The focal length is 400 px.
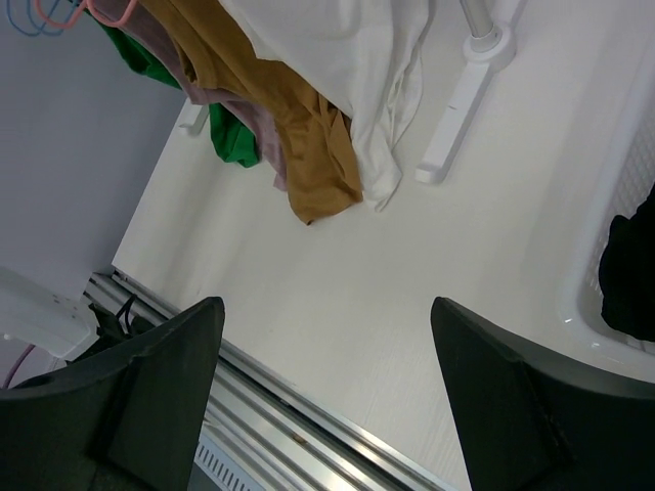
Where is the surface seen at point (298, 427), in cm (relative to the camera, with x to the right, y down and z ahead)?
(-4.1, 21.8, 49.0)

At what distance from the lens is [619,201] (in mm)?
304

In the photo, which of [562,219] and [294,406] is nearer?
[562,219]

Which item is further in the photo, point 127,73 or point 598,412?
point 127,73

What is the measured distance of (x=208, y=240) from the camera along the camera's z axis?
2.210 ft

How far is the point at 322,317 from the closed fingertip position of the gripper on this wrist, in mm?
372

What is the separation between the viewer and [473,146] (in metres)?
0.47

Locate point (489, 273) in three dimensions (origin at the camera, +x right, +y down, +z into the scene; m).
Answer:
(0.167, 0.025, 0.423)

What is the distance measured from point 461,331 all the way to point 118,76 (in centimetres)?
86.4

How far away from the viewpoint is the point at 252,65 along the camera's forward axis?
1.658 feet

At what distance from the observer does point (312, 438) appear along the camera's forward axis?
476mm

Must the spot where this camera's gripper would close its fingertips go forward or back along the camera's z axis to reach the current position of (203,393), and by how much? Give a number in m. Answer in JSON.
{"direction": "back", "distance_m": 0.024}

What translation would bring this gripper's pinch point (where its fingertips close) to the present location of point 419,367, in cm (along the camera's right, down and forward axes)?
(9.7, 10.8, 28.5)

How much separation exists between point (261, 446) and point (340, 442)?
4.45 inches

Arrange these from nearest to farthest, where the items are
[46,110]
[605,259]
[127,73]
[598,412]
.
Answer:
[598,412] → [605,259] → [46,110] → [127,73]

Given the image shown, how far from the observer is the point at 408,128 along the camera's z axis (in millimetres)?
525

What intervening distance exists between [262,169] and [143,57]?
0.23m

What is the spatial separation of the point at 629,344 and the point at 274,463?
15.90 inches

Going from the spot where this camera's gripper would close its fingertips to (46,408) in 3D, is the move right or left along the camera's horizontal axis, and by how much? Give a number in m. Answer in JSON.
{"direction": "left", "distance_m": 0.039}

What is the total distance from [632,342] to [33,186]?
87.9cm

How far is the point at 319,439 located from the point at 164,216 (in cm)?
50.9

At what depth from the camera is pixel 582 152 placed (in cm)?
40.7

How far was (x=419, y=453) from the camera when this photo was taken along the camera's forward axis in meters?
0.41

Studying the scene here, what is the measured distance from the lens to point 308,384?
1.641 feet

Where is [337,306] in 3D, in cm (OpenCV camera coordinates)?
(0.7, 7.1, 50.9)

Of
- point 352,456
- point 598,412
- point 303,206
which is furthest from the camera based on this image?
point 303,206

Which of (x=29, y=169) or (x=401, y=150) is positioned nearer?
(x=401, y=150)
